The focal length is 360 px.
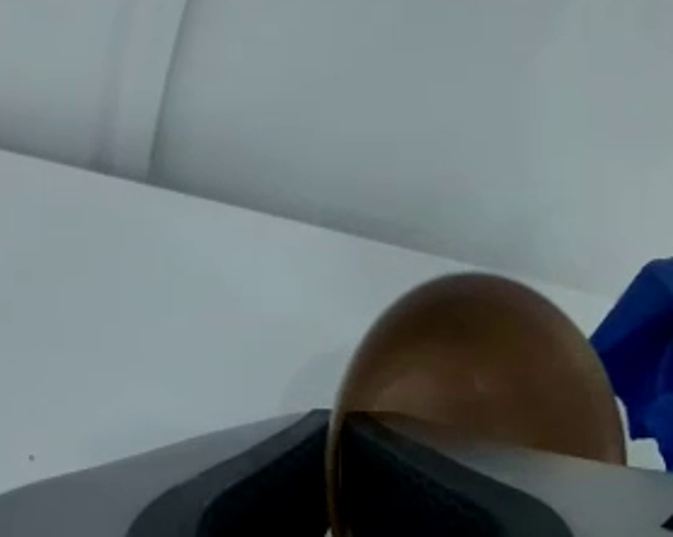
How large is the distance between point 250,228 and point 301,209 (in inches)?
2.89

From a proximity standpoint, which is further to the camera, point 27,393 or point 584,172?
point 584,172

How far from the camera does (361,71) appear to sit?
241mm

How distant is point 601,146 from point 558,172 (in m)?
0.068

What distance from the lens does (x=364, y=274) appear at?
267mm

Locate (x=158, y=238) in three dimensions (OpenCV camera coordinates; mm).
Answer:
(-107, -17, 205)

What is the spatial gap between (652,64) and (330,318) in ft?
1.462

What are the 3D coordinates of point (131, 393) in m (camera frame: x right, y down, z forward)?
(-0.085, 0.053, 0.138)

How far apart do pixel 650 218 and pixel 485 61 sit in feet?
1.526

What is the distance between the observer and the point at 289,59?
22.2cm

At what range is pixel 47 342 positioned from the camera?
13.3 cm

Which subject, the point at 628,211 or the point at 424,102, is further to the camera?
the point at 628,211

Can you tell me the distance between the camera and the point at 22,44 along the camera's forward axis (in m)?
0.158

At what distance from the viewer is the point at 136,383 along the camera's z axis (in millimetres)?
142

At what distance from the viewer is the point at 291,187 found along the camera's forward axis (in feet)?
0.964

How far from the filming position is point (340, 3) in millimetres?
203

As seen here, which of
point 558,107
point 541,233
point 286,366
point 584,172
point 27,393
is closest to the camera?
point 27,393

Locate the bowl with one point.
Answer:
(487, 371)
